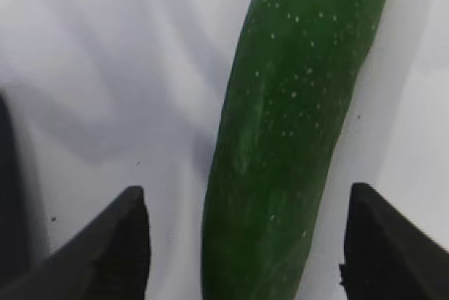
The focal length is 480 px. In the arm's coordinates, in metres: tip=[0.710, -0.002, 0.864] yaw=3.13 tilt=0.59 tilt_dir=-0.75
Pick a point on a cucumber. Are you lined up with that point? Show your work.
Cucumber: pixel (295, 125)
Spot straight below the gripper: (310, 181)
Offset right in the image ≈ -0.002 m
Offset up in the image ≈ 0.020 m
Image right, in the arm's axes = (cos(yaw), sin(yaw)) = (cos(3.13), sin(3.13)) = (-1.000, 0.012)
Image up, in the arm's axes = (-sin(yaw), cos(yaw)) = (-0.012, -1.000)
Move = offset right × image right + offset up × image up = -0.002 × (-1.000, 0.012) + 0.020 × (-0.012, -1.000) = (0.002, -0.020) m
New position = tip + move = (0.710, -0.002) + (0.002, -0.020) = (0.712, -0.022) m
Distance to move = √(0.002² + (-0.020)²) = 0.02010 m
Lined up (within 0.02 m)? 0.02010 ≥ 0.02, so no
